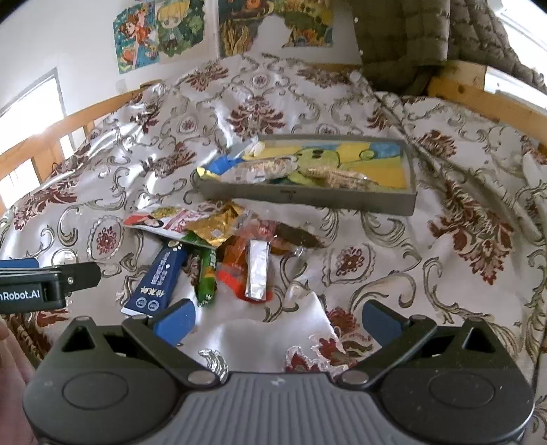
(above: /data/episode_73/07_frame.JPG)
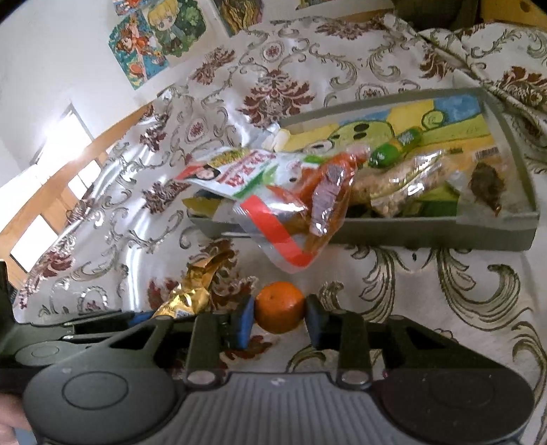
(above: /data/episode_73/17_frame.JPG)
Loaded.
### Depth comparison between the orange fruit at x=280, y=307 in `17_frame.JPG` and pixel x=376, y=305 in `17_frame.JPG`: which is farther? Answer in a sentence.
Of the orange fruit at x=280, y=307 in `17_frame.JPG` and pixel x=376, y=305 in `17_frame.JPG`, the more distant from the viewpoint is pixel x=376, y=305 in `17_frame.JPG`.

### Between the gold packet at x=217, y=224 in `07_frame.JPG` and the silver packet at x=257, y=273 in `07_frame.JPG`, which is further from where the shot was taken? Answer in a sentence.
Checking the silver packet at x=257, y=273 in `07_frame.JPG` against the gold packet at x=217, y=224 in `07_frame.JPG`, the farther from the camera turns out to be the gold packet.

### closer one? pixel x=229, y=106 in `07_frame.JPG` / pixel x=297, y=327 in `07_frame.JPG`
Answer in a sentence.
Checking pixel x=229, y=106 in `07_frame.JPG` against pixel x=297, y=327 in `07_frame.JPG`, the one with less depth is pixel x=297, y=327 in `07_frame.JPG`.

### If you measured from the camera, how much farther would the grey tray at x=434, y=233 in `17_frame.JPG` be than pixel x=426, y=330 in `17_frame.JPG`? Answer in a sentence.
The front-to-back separation from pixel x=426, y=330 in `17_frame.JPG` back to the grey tray at x=434, y=233 in `17_frame.JPG` is 2.8 inches.

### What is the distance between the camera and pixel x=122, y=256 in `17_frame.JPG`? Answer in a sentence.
Pixel x=122, y=256 in `17_frame.JPG` lies at roughly 11.0 inches from the camera.

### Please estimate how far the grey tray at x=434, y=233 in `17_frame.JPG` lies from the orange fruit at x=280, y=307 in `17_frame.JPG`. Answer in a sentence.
The distance from the grey tray at x=434, y=233 in `17_frame.JPG` to the orange fruit at x=280, y=307 in `17_frame.JPG` is 4.2 inches.

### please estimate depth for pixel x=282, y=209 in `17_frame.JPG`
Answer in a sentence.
The distance from the camera to pixel x=282, y=209 in `17_frame.JPG` is 6.9 inches.

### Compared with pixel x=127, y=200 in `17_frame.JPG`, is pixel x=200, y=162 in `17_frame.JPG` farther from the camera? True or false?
false

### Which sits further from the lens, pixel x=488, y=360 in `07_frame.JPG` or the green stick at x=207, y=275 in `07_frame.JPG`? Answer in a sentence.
Of the green stick at x=207, y=275 in `07_frame.JPG` and pixel x=488, y=360 in `07_frame.JPG`, the more distant from the viewpoint is the green stick at x=207, y=275 in `07_frame.JPG`.

